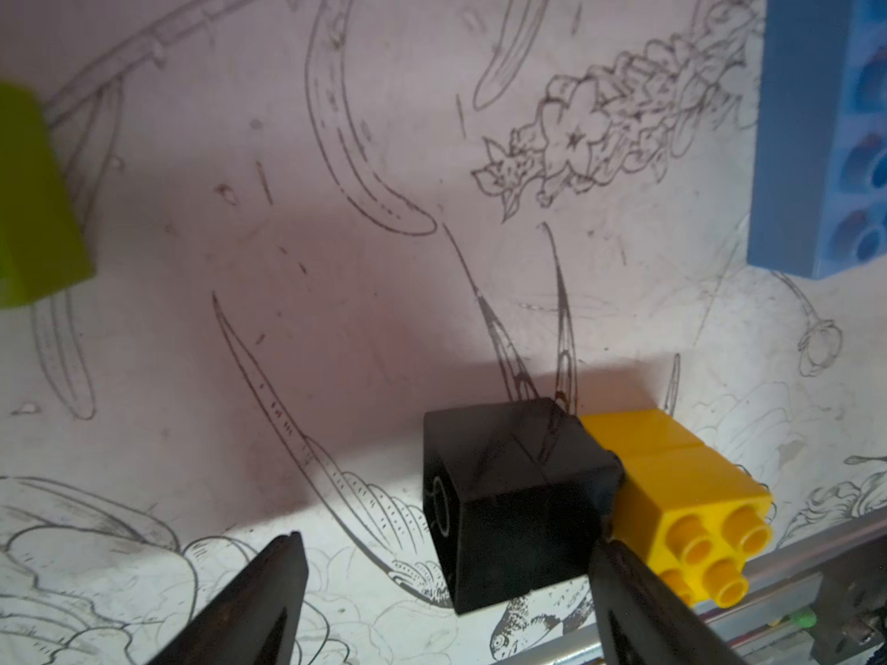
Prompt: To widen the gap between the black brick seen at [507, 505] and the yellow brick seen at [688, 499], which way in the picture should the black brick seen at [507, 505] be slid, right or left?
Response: Left.

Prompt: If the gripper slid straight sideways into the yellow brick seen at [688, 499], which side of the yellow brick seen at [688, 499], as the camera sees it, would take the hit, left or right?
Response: Left.

